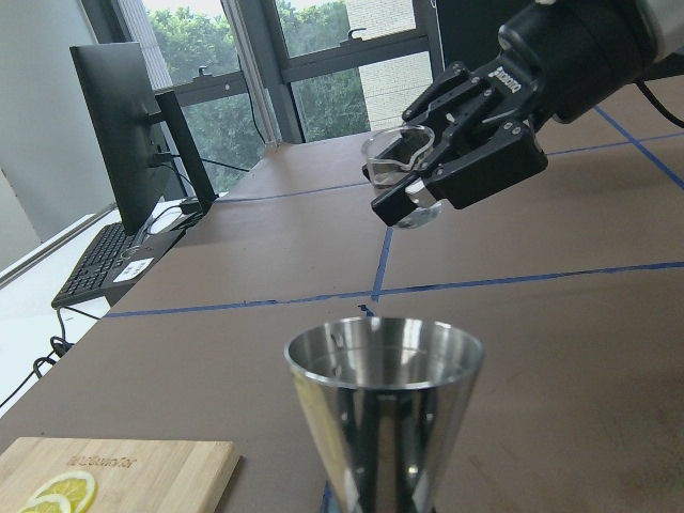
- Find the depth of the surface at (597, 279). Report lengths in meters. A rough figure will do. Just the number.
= 0.53
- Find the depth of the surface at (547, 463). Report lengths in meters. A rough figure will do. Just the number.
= 0.35
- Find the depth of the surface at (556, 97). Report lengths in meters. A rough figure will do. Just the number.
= 0.28
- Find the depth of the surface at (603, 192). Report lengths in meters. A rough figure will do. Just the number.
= 0.70
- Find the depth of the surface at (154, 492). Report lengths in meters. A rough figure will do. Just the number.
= 0.38
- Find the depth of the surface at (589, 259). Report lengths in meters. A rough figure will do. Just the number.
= 0.56
